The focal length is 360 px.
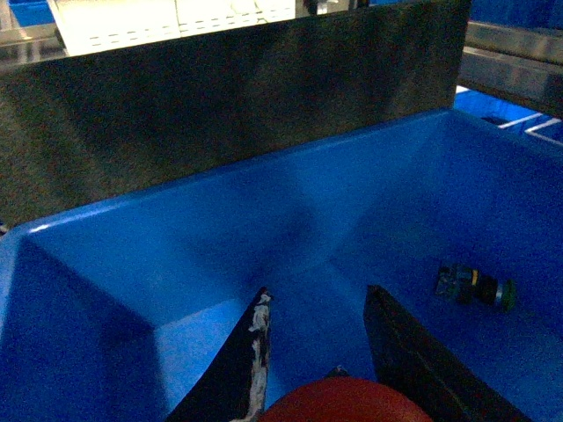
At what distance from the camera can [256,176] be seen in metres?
0.329

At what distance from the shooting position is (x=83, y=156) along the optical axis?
0.900 ft

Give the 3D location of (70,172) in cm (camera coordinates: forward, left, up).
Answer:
(27.6, 17.1, 3.7)

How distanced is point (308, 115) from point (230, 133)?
0.078 meters

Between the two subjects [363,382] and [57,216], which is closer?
[363,382]

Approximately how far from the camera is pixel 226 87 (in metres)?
0.293

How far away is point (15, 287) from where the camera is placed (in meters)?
0.250

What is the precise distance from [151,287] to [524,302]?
0.375m

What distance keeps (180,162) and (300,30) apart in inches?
5.89

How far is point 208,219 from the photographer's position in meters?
0.331

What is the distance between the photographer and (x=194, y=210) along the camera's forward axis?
32.0 centimetres

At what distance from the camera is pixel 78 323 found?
1.041ft

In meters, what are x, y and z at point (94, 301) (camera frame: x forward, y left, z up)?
(0.325, 0.179, -0.074)

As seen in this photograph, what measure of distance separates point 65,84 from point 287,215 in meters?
0.217

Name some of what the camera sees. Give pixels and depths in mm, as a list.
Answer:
- red button (345, 403): 64 mm

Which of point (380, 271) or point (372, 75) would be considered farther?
point (380, 271)

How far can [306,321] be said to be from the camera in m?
0.387

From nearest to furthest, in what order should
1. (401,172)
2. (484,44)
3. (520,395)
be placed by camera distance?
(520,395)
(401,172)
(484,44)
